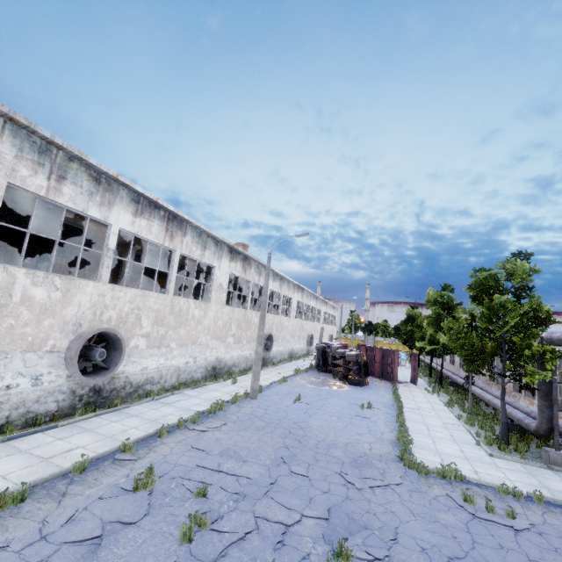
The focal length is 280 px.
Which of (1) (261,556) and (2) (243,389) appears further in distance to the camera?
(2) (243,389)

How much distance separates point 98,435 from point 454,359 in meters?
47.0

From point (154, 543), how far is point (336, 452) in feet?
22.5

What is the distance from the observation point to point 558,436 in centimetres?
1138

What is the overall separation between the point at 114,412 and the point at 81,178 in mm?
9753

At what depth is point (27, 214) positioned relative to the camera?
1939cm

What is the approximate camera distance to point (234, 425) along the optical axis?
12031 mm

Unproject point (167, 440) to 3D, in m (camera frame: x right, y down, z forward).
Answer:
(-4.03, 5.65, 9.95)

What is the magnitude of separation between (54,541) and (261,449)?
6051 millimetres

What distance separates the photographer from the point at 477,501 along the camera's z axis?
8.12 metres

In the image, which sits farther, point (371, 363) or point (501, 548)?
point (371, 363)

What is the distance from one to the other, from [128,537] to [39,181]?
1096 centimetres

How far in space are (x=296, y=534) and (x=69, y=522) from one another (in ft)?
15.5

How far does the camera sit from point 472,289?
14461 millimetres

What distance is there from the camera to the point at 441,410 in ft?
60.6

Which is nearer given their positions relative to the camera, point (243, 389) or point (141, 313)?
point (141, 313)

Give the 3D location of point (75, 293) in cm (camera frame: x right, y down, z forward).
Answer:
(-810, 50, 1110)

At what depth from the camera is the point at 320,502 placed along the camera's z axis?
24.0 feet

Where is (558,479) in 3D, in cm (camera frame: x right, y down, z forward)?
(998, 717, 1012)

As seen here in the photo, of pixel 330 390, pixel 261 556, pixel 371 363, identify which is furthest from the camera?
pixel 371 363

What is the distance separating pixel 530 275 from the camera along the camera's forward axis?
13.6 metres

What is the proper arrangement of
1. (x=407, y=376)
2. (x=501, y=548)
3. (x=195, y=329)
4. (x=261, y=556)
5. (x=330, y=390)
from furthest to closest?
(x=407, y=376) → (x=330, y=390) → (x=195, y=329) → (x=501, y=548) → (x=261, y=556)

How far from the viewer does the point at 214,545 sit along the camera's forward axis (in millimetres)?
5527
